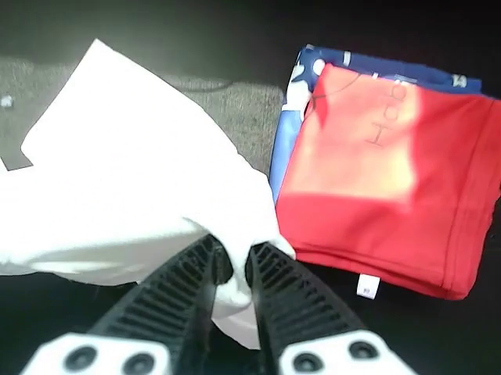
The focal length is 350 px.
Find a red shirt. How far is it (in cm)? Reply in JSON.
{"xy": [388, 195], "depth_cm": 26.1}
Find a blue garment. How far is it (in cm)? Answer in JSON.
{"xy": [311, 60], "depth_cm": 29.1}
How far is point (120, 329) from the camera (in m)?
0.086
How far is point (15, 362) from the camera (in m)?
0.281
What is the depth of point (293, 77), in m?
0.291
